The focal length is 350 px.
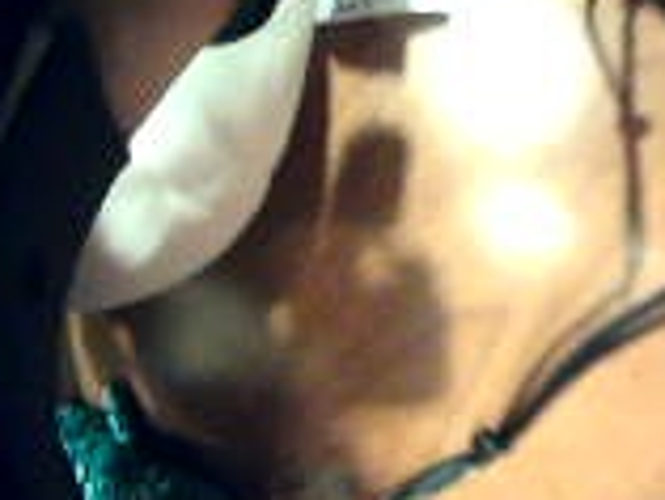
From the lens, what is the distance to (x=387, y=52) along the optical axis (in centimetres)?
13.5

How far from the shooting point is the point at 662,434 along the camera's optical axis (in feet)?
0.402

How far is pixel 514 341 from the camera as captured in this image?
13.5 centimetres

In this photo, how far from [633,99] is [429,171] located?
107 millimetres

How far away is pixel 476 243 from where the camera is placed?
135 millimetres

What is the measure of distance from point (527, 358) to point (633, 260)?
72 mm

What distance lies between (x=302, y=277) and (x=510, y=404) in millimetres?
109

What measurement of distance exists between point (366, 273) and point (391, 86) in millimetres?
77

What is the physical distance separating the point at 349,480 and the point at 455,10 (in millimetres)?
228

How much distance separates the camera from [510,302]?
134 millimetres

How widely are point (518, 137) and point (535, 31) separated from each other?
0.054m

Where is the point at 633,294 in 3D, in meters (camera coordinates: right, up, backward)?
(0.139, -0.023, -0.119)

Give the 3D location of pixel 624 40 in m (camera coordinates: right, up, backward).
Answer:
(0.126, 0.110, -0.106)

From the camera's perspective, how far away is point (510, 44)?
12.2 centimetres

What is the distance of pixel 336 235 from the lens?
14.6 cm

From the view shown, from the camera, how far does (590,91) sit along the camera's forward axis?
0.114 meters

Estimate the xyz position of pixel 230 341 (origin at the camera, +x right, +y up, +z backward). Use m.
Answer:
(-0.051, -0.040, -0.163)

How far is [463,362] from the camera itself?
140mm
